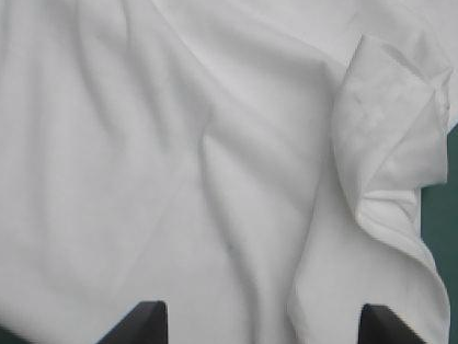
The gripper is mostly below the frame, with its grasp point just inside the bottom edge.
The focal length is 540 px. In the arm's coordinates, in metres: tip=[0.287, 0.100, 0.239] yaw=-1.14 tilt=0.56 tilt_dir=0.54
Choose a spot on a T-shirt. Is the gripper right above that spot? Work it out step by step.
T-shirt: at (126, 148)
Going straight down, the gripper lands at: (277, 322)
Offset right in the image ~ -0.084 m
Offset up in the image ~ 0.093 m
Image right, in the arm's axes = (cos(yaw), sin(yaw)) = (cos(-1.14), sin(-1.14)) = (0.418, -0.909)
Image up, in the arm's axes = (-sin(yaw), cos(yaw)) = (0.909, 0.418)
Move = offset right * image right + offset up * image up = -0.084 * (0.418, -0.909) + 0.093 * (0.909, 0.418) = (0.049, 0.115) m
Goal = tip + move = (0.287, 0.100) + (0.049, 0.115) = (0.336, 0.215) m
Distance to move = sqrt(0.049**2 + 0.115**2) = 0.125 m
Lined up (within 0.02 m)? 0.125 >= 0.02, so no
